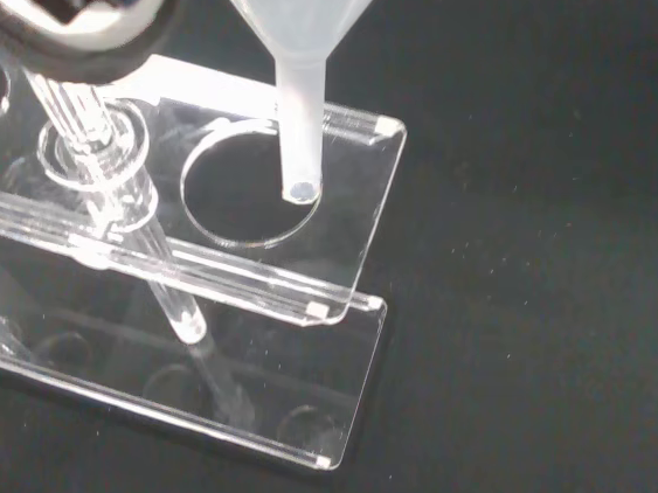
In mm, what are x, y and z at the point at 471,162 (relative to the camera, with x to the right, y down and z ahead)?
(89, -52, 445)

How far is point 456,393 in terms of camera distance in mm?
377

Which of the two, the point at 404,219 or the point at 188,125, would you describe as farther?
the point at 404,219

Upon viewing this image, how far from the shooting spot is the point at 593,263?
16.13 inches

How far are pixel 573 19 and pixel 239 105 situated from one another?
35.4cm

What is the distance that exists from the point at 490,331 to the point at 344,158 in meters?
0.195

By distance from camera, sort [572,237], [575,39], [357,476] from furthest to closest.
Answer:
1. [575,39]
2. [572,237]
3. [357,476]

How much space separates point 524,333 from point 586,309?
3.8 cm

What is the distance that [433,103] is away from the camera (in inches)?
18.42

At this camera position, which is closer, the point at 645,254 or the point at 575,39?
the point at 645,254

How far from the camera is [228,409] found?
376 millimetres

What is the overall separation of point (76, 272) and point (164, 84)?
0.222 m

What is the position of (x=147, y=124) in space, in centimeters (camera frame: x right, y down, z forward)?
(-6.1, -4.1, 24.0)

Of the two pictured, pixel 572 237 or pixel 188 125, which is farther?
pixel 572 237

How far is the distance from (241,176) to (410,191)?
4.16 inches

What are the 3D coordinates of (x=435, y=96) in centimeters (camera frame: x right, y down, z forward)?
(7.0, -9.9, 47.0)

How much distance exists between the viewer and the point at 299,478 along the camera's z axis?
1.180ft

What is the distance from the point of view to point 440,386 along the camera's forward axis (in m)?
0.379

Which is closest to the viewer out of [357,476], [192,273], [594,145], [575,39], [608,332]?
[192,273]

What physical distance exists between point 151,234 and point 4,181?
0.053 metres

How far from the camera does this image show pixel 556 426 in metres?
0.368

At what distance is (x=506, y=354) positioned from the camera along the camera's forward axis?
0.386m

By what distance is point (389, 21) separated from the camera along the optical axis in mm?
502
